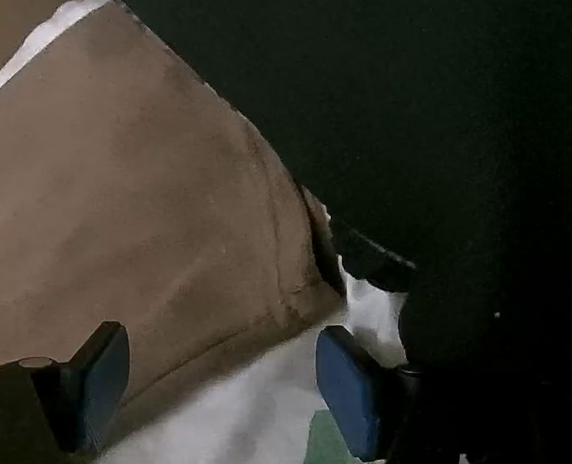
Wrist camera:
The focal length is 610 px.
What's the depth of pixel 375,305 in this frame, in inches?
The camera is separated from pixel 375,305 by 6.0 inches.
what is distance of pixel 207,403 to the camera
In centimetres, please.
Relative to the camera, pixel 207,403 sits at a depth of 17.5 centimetres.
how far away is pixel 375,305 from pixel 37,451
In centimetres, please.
As the crow flies, pixel 37,451 to pixel 375,305 is 10.0 centimetres.
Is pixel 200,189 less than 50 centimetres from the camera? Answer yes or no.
Yes.
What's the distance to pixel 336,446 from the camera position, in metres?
The z-distance from the camera to pixel 336,446 is 0.151 metres.
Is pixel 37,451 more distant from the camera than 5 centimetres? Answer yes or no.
Yes.
